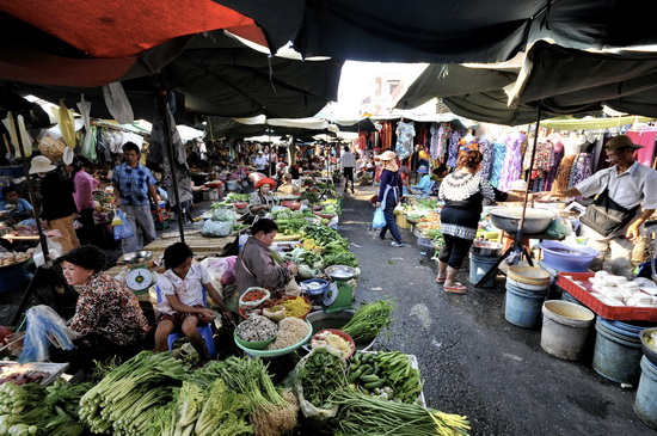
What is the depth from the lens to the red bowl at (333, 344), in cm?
257.0
